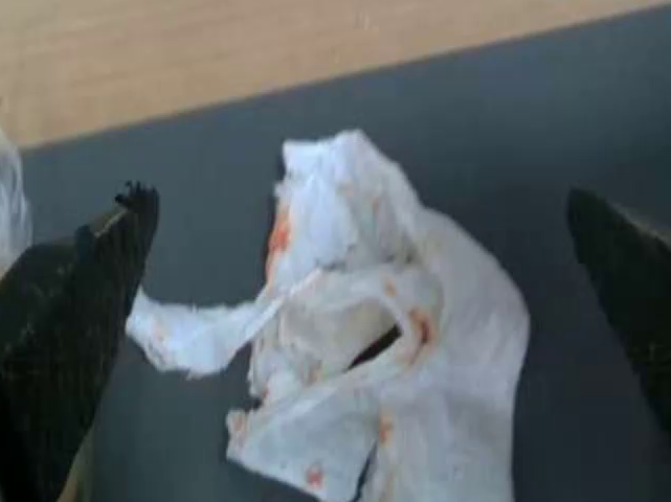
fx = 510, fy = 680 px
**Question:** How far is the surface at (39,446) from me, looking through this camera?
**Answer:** 7.8 centimetres.

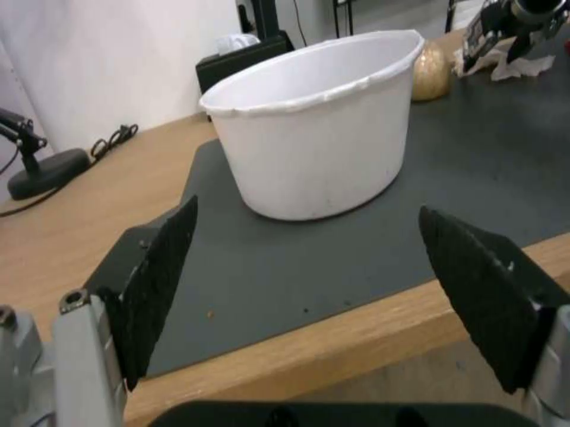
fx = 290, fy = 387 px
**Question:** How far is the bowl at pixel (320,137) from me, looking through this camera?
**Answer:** 22.1 centimetres.

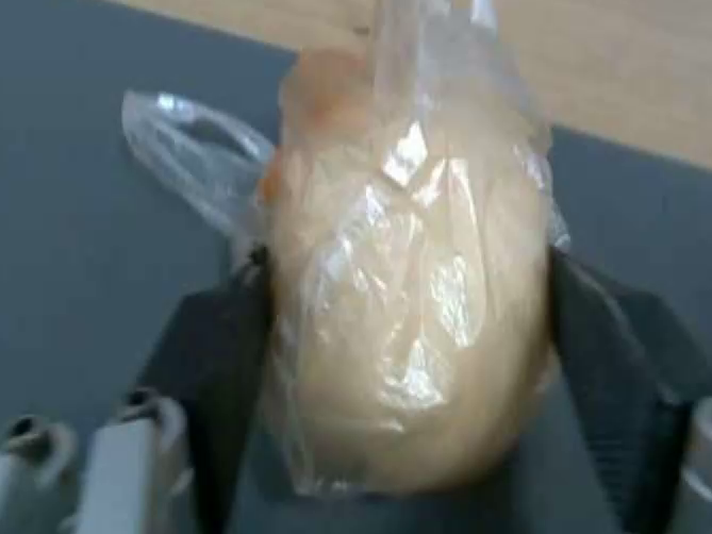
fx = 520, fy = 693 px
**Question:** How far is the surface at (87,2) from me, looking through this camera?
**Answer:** 20.9 centimetres.

